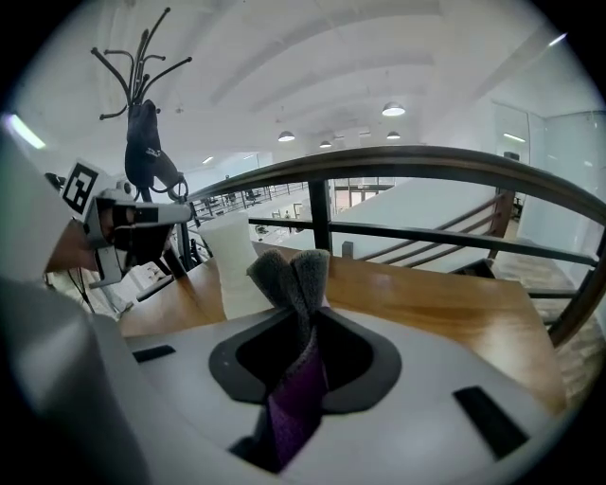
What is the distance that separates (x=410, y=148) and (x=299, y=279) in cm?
38.3

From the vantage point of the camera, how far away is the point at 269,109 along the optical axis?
11.413 feet

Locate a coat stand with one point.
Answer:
[144, 72]

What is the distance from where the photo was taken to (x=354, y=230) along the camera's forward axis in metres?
0.462

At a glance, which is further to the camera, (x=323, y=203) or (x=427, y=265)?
(x=427, y=265)

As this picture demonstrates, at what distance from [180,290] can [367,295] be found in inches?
20.74

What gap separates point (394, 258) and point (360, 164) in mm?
1895

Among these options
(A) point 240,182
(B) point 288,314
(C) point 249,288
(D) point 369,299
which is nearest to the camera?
(B) point 288,314

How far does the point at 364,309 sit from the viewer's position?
245 millimetres

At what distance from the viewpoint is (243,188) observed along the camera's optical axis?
1.973 ft

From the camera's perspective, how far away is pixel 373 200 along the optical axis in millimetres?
1753

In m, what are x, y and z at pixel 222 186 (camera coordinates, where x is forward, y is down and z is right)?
(0.662, -0.280, -0.443)

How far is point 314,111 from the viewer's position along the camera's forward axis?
3.880 metres

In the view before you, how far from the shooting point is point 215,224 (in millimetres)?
136

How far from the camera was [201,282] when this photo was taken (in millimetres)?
374

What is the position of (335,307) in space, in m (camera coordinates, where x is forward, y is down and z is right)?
(0.260, 0.132, 0.055)

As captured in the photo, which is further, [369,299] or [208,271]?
[208,271]

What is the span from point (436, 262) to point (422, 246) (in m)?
0.284
